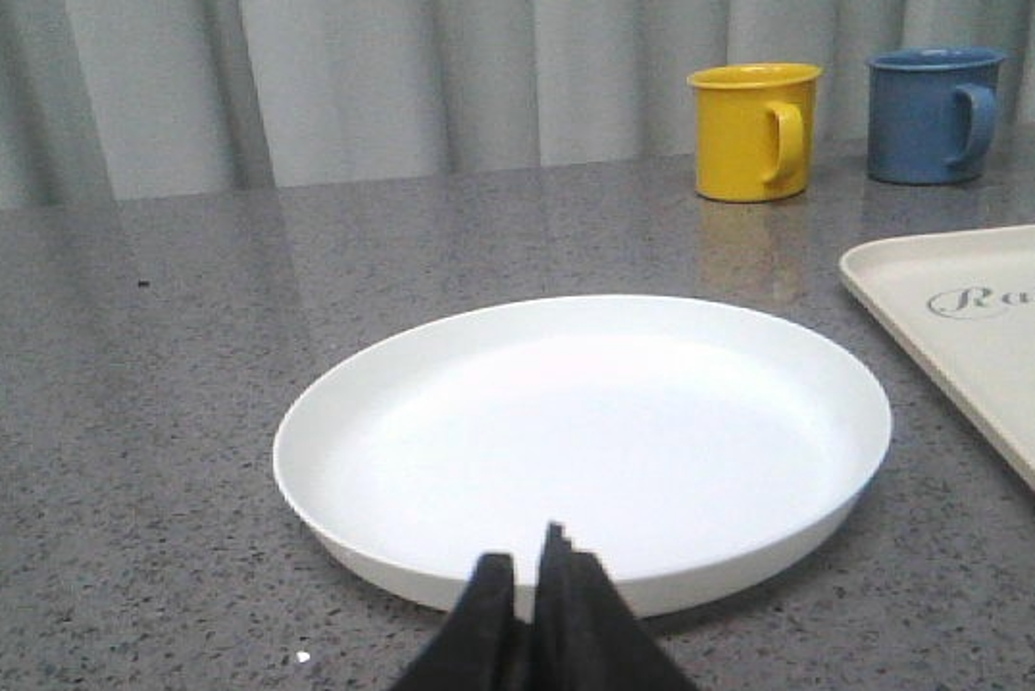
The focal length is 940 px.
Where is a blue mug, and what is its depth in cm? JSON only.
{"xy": [934, 114], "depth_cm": 53.9}
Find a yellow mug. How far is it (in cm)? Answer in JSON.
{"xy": [757, 129], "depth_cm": 53.6}
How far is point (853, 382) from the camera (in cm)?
29.4
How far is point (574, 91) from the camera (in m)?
0.676
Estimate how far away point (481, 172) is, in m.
0.696
